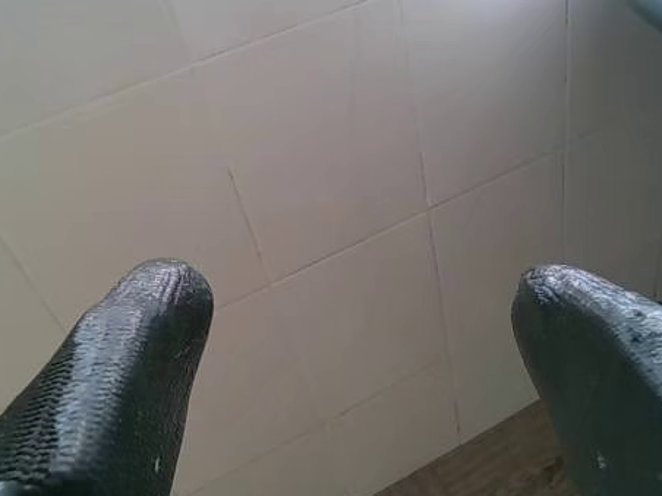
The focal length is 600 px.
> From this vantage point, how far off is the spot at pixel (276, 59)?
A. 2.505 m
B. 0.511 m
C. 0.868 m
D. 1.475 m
B
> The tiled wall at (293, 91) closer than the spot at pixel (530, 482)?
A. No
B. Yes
B
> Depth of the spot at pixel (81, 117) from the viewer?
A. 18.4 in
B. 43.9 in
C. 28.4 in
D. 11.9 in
A
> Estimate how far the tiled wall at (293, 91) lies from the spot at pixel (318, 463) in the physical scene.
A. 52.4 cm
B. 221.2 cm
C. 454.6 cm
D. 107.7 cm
A
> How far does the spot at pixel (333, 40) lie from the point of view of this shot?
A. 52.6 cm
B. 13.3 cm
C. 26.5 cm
A
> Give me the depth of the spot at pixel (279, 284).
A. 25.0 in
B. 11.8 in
A
